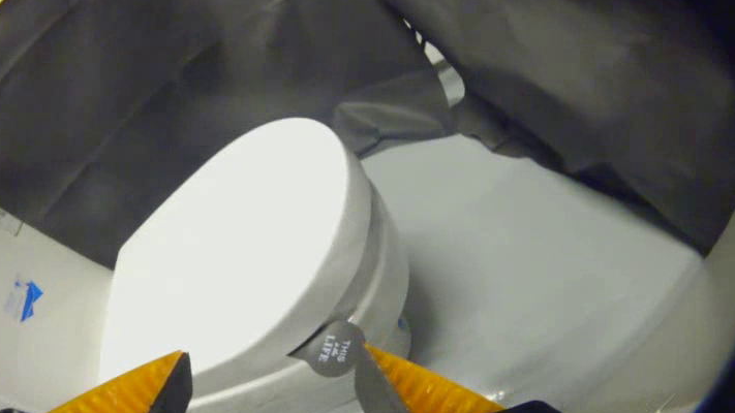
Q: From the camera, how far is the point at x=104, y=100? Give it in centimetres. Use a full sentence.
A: The estimated depth of the point at x=104, y=100 from the camera is 67.8 centimetres.
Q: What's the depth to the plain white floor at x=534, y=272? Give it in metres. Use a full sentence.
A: From the viewpoint of this photo, the plain white floor at x=534, y=272 is 0.592 metres away.
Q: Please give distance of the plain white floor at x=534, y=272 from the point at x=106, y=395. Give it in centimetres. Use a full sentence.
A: The straight-line distance between the plain white floor at x=534, y=272 and the point at x=106, y=395 is 67.8 centimetres.
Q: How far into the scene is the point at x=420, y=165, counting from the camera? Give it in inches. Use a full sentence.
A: Seen from the camera, the point at x=420, y=165 lies at a depth of 35.9 inches.
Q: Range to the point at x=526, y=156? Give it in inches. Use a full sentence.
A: The camera sees the point at x=526, y=156 at a depth of 30.5 inches.
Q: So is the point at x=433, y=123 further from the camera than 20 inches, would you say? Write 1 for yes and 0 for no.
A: 1
